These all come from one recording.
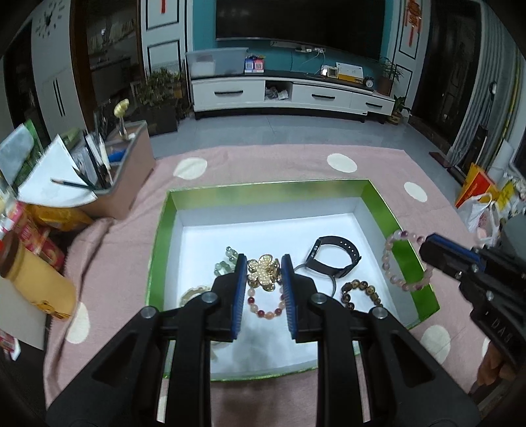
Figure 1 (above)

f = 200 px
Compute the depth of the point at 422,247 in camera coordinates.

11.4 cm

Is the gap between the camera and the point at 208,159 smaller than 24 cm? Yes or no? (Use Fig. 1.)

no

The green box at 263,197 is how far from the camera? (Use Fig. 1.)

25.9 cm

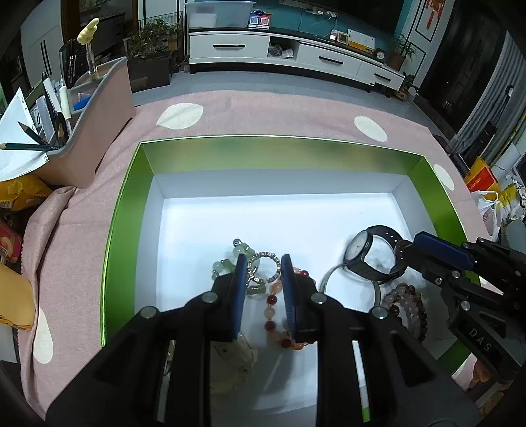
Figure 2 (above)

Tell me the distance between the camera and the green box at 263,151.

14.7 cm

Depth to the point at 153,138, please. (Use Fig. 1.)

139.9 cm

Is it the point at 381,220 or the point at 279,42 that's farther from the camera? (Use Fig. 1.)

the point at 279,42

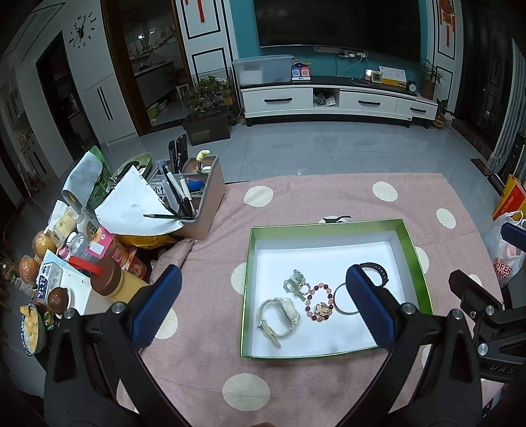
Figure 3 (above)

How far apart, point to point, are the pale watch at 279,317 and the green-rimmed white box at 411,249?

24.7 cm

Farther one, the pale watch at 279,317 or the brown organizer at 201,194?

the brown organizer

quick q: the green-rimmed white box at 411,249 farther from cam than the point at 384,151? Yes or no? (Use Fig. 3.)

no

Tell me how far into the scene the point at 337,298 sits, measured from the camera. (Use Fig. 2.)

15.1 cm

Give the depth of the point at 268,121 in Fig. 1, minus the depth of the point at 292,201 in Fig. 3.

114.1 cm

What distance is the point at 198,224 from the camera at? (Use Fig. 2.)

17.2 cm

